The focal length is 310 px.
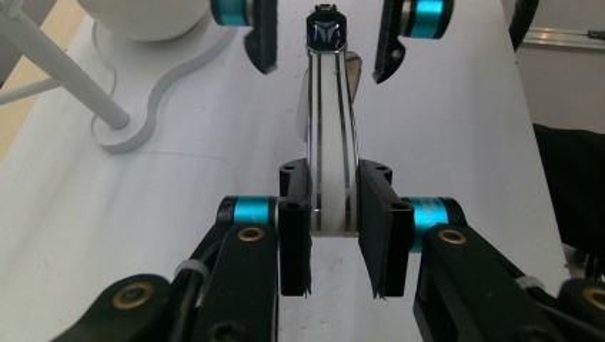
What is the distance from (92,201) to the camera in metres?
0.279

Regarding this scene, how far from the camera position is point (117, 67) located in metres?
0.329

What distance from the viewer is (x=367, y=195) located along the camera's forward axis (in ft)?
0.273

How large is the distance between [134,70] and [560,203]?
21.05 inches

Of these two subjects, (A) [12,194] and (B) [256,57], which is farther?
(A) [12,194]

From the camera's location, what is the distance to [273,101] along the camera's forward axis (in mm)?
312

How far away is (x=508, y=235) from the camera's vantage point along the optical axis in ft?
0.793

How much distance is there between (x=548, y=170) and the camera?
0.404 metres

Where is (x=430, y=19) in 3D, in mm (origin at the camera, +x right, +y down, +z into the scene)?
(48, -57, 115)

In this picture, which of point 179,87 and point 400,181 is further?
point 179,87

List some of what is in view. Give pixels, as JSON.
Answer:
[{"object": "white strap", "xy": [331, 143]}]

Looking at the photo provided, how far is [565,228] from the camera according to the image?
0.402 metres

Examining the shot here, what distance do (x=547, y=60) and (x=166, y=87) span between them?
1254 mm

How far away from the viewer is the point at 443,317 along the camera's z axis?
0.215 feet

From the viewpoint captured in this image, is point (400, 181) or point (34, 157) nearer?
point (400, 181)

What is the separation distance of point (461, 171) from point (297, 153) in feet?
0.474

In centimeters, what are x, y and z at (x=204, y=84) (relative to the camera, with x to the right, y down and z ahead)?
(-10.4, -9.2, 32.7)

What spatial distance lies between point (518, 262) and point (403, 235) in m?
0.221
